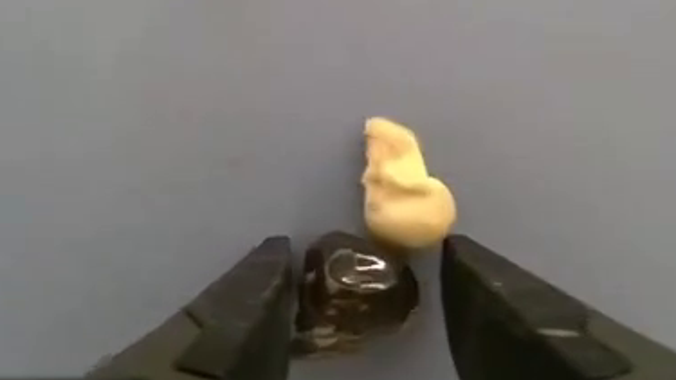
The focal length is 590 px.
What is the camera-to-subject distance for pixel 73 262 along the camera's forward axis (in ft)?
0.35

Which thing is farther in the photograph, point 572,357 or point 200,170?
point 200,170

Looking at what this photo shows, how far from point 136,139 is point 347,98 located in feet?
0.13

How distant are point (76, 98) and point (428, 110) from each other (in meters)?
0.07

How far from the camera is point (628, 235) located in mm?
121

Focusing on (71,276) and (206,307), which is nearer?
(206,307)

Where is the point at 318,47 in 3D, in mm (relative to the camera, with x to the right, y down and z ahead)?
(-4, -28, 114)

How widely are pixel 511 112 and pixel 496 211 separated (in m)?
0.02

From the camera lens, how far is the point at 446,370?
4.49 inches

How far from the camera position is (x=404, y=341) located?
0.11 metres

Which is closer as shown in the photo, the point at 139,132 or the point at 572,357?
the point at 572,357

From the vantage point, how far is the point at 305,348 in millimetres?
101

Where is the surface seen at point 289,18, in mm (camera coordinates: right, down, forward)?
(-10, -34, 113)

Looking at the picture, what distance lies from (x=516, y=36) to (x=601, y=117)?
24mm

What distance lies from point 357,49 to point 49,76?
5.9 centimetres

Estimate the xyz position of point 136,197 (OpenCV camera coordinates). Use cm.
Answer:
(-3.8, 0.1, 10.8)

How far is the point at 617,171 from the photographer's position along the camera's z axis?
0.12 m

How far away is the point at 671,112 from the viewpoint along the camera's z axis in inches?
4.86

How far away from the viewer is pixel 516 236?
117 mm

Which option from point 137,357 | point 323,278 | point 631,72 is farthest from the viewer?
point 631,72

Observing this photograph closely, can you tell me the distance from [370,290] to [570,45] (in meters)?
0.07

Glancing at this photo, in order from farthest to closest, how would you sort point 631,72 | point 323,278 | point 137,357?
point 631,72, point 323,278, point 137,357

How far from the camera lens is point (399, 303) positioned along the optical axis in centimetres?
10.1
